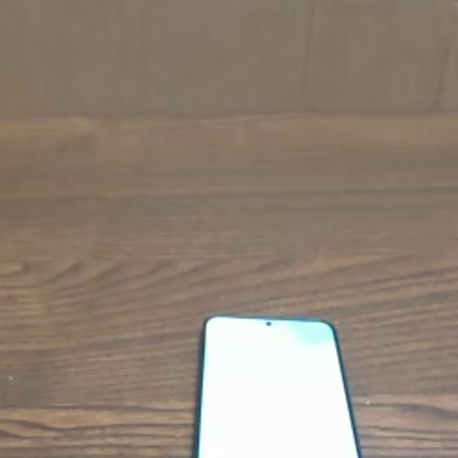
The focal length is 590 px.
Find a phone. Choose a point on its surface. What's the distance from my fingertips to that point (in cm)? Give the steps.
Where the fingertips would meet: at (164, 396), depth ≈ 9.5 cm
Phone: at (279, 448), depth ≈ 26.9 cm
Ahead = object depth − fingertip depth = 26.9 − 9.5 = 17.4 cm
Right of the fingertips ≈ 5.1 cm
Down from the fingertips ≈ 8.6 cm
Straight-line distance = √(ahead² + right² + down²) = √(17.4² + 5.1² + 8.6²) = 20.1 cm
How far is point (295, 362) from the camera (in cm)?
31.3
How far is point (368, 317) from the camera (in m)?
0.355
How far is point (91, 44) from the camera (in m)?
0.590
